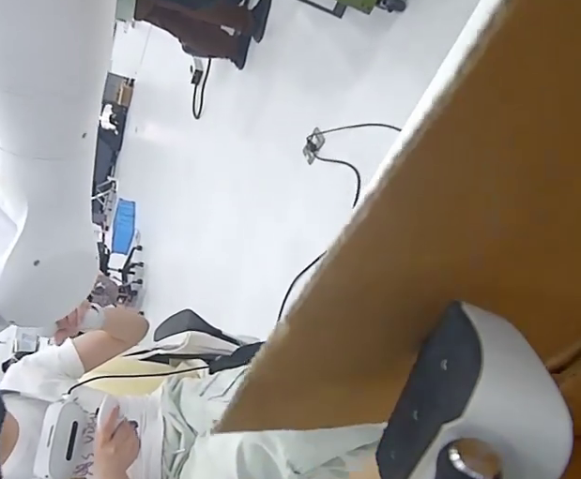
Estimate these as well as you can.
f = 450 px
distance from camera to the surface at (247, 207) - 248.9 cm
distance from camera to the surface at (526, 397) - 8.0 cm
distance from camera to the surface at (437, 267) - 10.7 cm
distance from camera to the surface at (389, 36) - 170.9 cm
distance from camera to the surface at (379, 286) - 10.8 cm
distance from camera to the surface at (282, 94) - 240.9 cm
